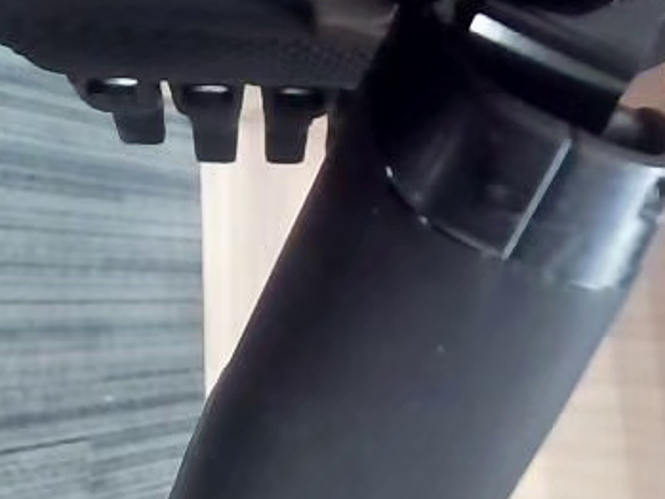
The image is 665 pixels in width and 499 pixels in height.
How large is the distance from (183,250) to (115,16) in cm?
56.6

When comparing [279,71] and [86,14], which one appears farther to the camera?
[279,71]

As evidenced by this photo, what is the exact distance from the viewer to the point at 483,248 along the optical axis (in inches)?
1.95

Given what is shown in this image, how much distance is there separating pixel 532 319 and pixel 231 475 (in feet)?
0.113

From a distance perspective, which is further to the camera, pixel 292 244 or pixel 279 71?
pixel 279 71

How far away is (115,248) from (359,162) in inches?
21.32

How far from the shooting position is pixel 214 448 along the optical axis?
6.2cm

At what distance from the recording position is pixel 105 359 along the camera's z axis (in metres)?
0.530

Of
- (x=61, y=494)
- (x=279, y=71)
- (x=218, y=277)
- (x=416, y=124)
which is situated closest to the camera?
(x=416, y=124)

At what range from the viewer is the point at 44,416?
1.593 feet

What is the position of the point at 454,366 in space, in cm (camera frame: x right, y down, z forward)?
(1.1, 1.1, 5.2)

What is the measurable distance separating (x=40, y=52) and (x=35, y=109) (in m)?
0.516

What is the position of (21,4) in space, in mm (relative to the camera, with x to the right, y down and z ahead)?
(-30, -23, 53)

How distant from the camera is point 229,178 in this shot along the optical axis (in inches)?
24.10

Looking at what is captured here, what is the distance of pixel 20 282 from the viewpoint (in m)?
0.485

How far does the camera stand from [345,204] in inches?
2.12

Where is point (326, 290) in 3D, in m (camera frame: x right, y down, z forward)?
(-0.001, 0.004, 0.054)

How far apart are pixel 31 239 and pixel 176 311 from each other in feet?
0.519

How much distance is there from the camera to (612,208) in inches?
1.88

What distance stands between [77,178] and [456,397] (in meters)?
0.549

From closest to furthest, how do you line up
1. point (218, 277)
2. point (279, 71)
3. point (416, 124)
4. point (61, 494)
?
point (416, 124) → point (279, 71) → point (61, 494) → point (218, 277)

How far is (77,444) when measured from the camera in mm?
501
